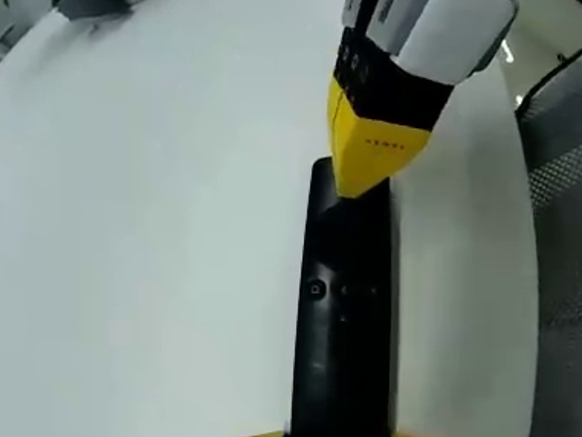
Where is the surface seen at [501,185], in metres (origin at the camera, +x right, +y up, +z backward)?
(0.115, 0.023, -0.152)

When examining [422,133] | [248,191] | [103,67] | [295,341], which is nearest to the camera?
[422,133]

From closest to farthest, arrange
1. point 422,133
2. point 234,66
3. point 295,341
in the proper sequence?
point 422,133
point 295,341
point 234,66

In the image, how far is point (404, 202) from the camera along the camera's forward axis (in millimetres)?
155

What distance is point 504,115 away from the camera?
176 mm

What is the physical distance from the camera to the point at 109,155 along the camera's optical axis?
8.03 inches

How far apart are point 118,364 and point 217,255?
78 millimetres

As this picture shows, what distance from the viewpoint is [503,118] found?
0.574ft

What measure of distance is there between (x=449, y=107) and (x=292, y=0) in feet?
0.666

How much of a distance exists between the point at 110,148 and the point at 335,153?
0.179m

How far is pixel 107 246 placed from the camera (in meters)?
0.169

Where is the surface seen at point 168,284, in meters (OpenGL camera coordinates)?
(-0.062, -0.031, -0.152)

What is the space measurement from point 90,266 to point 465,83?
271mm

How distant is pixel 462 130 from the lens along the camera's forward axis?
0.172 metres

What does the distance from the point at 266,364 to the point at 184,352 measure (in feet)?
0.133

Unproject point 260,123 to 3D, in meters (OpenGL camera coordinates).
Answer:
(-0.020, 0.058, -0.192)

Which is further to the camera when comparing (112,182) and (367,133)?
(112,182)

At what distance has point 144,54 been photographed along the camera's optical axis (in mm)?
266

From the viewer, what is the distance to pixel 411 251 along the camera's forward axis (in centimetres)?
14.2

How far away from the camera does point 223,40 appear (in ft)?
0.816

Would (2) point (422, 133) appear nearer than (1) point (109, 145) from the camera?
Yes

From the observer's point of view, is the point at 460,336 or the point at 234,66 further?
the point at 234,66
